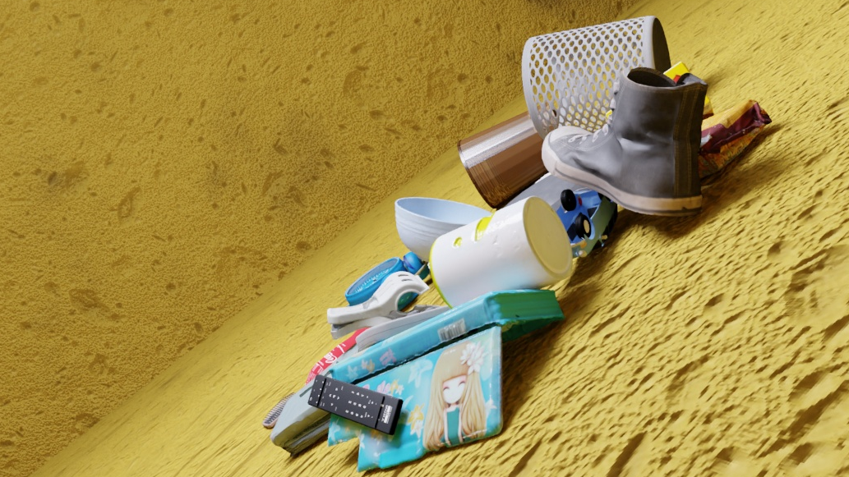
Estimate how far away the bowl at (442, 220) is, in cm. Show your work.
Edges: (394, 214), (490, 214)
Real span ≈ 13.9 cm
Span in the image = 490 − 394 = 96 px
Focal length ≈ 750 px
Depth = focal length × real span / span in the image = 750 × 13.9 / 96 = 108.6 cm
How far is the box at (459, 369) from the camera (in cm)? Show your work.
Edges: (329, 420), (561, 318)
Real span ≈ 22.3 cm
Span in the image = √((561 − 329)² + (420 − 318)²) = 253 px
Depth = focal length × real span / span in the image = 750 × 22.3 / 253 = 66.1 cm
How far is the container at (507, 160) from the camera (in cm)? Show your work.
Edges: (468, 175), (542, 138)
Real span ≈ 14.0 cm
Span in the image = √((542 − 468)² + (175 − 138)²) = 83 px
Depth = focal length × real span / span in the image = 750 × 14.0 / 83 = 126.5 cm
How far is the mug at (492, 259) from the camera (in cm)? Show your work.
Edges: (435, 284), (566, 231)
Real span ≈ 13.0 cm
Span in the image = √((566 − 435)² + (284 − 231)²) = 141 px
Depth = focal length × real span / span in the image = 750 × 13.0 / 141 = 69.1 cm
